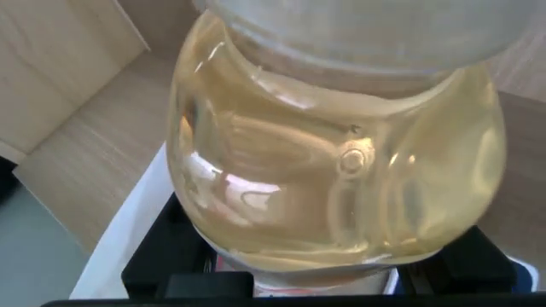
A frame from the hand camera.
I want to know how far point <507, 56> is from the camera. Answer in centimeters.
34.0cm, roughly.
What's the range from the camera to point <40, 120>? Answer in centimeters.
Roughly 48.8cm from the viewpoint.
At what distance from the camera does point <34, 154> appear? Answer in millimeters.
500mm or so.
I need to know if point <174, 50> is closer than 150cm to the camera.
Yes.
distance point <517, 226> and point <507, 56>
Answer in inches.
Around 8.0in.
